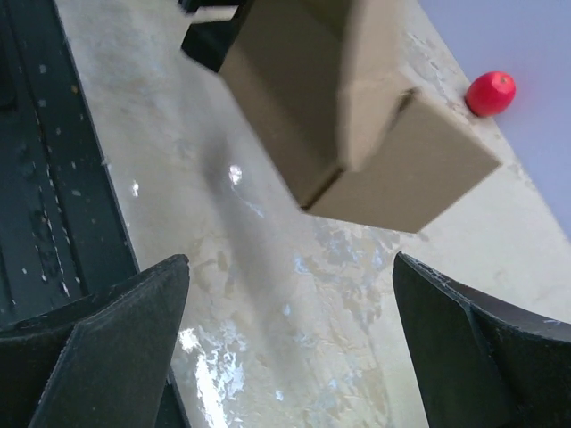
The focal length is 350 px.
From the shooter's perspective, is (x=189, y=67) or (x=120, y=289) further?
(x=189, y=67)

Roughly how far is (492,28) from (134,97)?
0.673 m

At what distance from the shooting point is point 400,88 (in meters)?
0.110

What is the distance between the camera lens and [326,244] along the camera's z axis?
1.216 ft

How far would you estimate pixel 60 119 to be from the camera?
299 mm

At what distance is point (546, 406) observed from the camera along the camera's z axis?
6.2 cm

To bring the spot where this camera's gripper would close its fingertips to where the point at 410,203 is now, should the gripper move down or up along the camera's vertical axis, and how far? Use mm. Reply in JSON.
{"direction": "up", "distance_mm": 26}

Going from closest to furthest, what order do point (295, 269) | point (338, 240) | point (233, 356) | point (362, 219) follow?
point (362, 219) < point (233, 356) < point (295, 269) < point (338, 240)

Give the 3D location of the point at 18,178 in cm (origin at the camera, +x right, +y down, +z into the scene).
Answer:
(-20.5, -3.0, 25.9)

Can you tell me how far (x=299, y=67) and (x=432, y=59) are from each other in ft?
2.094

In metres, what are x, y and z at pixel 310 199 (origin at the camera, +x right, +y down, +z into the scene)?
(0.007, -0.008, 0.140)

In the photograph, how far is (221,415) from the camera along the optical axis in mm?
261

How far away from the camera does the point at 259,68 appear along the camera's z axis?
16.6cm

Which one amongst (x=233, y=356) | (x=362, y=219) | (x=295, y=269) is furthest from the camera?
(x=295, y=269)

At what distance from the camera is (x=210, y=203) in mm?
328

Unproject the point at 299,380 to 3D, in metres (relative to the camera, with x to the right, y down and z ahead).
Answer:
(0.006, 0.137, 0.299)

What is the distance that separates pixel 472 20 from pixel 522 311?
0.790m

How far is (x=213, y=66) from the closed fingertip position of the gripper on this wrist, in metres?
0.145

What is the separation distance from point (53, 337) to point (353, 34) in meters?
0.093

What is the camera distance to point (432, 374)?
107mm

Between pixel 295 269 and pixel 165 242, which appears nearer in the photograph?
pixel 165 242

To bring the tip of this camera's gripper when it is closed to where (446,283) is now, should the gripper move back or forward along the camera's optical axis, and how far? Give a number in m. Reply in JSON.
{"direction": "back", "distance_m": 0.043}

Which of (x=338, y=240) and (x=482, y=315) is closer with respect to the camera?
(x=482, y=315)

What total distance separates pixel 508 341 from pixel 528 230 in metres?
0.614

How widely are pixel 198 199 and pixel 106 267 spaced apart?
9.8cm

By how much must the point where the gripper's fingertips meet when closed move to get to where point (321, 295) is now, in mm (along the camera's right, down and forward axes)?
(30, 56, 193)

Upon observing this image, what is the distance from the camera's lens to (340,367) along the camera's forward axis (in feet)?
1.052
